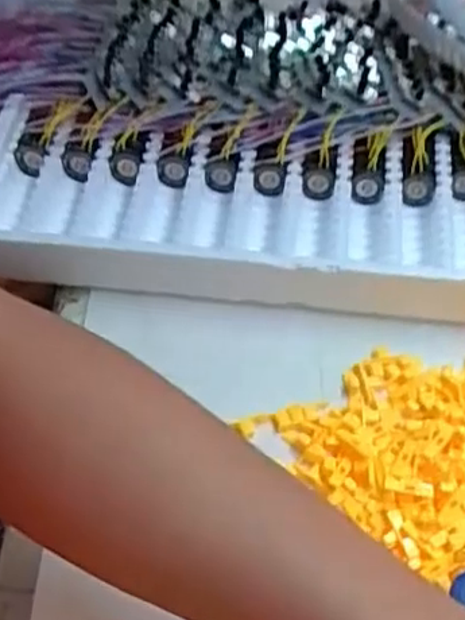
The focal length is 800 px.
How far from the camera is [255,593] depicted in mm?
265

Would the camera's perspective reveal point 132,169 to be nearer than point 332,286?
No

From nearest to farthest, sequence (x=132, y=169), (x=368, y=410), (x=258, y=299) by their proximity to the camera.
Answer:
(x=368, y=410) → (x=258, y=299) → (x=132, y=169)

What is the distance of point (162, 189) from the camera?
0.57 meters

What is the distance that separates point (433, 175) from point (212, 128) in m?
0.15

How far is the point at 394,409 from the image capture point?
0.46 metres

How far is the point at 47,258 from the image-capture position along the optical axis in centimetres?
50.1

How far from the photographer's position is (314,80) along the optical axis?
581 millimetres

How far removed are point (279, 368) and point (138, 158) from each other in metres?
0.17

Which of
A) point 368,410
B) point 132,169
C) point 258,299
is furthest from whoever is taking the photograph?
point 132,169

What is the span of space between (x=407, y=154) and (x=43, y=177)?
247 mm

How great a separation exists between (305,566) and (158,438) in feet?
0.23

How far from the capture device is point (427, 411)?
44.7 centimetres

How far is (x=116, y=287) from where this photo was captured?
0.51 m

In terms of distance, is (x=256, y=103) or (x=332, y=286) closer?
(x=332, y=286)

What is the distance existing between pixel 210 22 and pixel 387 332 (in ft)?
0.89

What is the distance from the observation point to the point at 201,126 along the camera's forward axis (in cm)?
57.4

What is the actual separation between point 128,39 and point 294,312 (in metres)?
0.25

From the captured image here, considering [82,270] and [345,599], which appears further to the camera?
[82,270]

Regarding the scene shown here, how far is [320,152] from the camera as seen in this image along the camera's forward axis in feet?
1.82

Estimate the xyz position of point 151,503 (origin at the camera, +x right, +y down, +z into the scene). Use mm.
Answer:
(-29, 68, 277)

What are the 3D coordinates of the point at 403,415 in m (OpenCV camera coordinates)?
(0.097, 0.060, 0.451)

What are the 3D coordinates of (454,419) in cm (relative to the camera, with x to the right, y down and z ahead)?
(12.3, 6.1, 44.0)
